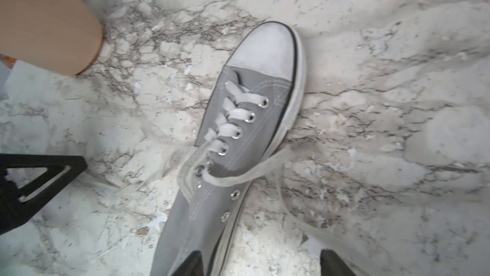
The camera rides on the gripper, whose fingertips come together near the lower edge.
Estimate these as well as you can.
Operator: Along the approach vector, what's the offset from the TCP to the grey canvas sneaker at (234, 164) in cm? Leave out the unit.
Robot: 6.2
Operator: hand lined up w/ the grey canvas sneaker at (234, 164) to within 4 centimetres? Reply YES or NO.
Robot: YES
